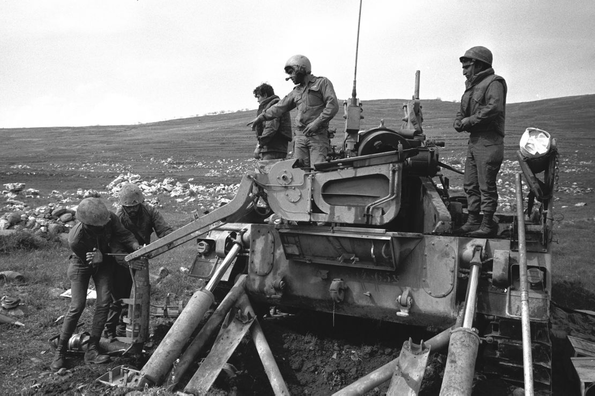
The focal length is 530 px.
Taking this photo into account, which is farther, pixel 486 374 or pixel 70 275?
pixel 70 275

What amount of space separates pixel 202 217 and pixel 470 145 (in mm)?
3339

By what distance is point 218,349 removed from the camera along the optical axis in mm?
5406

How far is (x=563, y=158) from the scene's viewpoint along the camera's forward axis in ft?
76.5

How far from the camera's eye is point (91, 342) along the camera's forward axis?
249 inches

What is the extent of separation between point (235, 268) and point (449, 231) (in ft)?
8.83

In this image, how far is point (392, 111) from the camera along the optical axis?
138 feet

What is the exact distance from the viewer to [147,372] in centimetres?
488

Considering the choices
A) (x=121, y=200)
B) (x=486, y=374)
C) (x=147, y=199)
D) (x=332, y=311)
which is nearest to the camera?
(x=486, y=374)

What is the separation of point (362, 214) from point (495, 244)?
4.43ft

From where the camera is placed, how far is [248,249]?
657 cm

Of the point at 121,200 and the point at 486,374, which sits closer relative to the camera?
the point at 486,374

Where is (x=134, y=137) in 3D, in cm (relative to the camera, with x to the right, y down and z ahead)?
(-1335, -493, 4306)

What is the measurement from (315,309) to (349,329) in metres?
0.94

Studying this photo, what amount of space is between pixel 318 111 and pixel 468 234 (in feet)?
8.74

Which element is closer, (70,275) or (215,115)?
(70,275)

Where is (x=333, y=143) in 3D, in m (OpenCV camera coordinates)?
(2.08, -3.15, 30.20)

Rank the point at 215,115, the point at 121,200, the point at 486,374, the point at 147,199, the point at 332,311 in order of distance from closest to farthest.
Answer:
the point at 486,374
the point at 332,311
the point at 121,200
the point at 147,199
the point at 215,115

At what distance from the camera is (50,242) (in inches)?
470

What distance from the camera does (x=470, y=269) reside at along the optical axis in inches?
199

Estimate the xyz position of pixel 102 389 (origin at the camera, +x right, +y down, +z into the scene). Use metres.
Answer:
(-1.86, 1.83, 5.02)

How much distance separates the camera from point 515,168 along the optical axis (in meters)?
23.5

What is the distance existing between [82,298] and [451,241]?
14.6 ft
